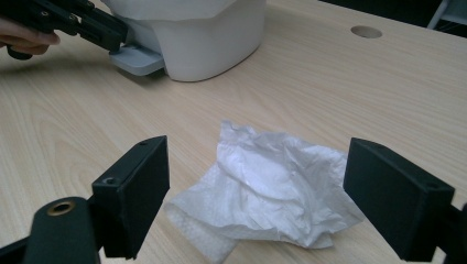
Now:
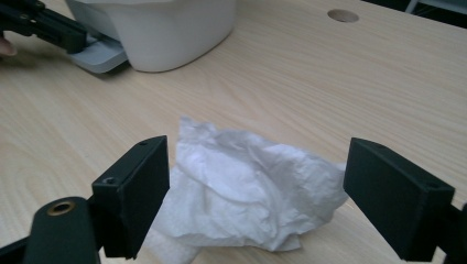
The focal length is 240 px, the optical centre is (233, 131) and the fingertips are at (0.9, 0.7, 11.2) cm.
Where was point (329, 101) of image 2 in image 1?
[356, 112]
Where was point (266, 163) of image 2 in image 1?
[303, 163]
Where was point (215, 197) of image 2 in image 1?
[251, 195]
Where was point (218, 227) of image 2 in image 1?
[254, 223]
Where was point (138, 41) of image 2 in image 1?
[177, 53]
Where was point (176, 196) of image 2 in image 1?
[214, 193]
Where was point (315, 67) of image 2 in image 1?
[341, 80]
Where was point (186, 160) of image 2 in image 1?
[226, 159]
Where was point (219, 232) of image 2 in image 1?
[256, 227]
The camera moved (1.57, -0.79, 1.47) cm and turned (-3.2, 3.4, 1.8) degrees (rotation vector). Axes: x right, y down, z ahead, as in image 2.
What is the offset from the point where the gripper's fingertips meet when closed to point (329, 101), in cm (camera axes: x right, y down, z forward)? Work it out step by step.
Same point in image 1: (356, 112)
Lens distortion: small
Corrected for the turn = (356, 112) rotated by (3.2, -3.4, -1.8) degrees = (338, 96)
Parallax in x = 338 - 329 = 9 px, too small to triangulate
Depth by eye ≈ 24.4 cm
Right of the camera = (x - centre x) × depth / focal length = (329 - 233) × 24.4 / 240 = 9.8 cm
Down from the camera = (y - centre y) × depth / focal length = (101 - 131) × 24.4 / 240 = -3.0 cm
From the fingertips = (right, down, depth) - fingertips = (9.8, -3.0, 24.4) - (0.9, 0.7, 11.2) = (8.9, -3.7, 13.2) cm
Would closing now pinch that exact spot? no
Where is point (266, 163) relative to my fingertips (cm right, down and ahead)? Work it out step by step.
Same point in image 1: (303, 163)
Lens distortion: small
Corrected for the turn = (303, 163) rotated by (3.2, -3.4, -1.8) degrees = (288, 147)
Parallax in x = 288 - 266 = 22 px
Pixels from centre = 288 - 233 = 55 px
Depth = (focal length × move right - pixels from centre × move ahead) / parallax = (240 × 1.57 - 55 × 1.47) / 22 = (376.8 - 80.85) / 22 = 295.95 / 22 = 13.5 cm
Right of the camera = (x - centre x) × depth / focal length = (266 - 233) × 13.5 / 240 = 1.9 cm
Down from the camera = (y - centre y) × depth / focal length = (163 - 131) × 13.5 / 240 = 1.8 cm
From the fingertips = (right, down, depth) - fingertips = (1.9, 1.8, 13.5) - (0.9, 0.7, 11.2) = (1.0, 1.1, 2.3) cm
Would closing now pinch that exact spot? no
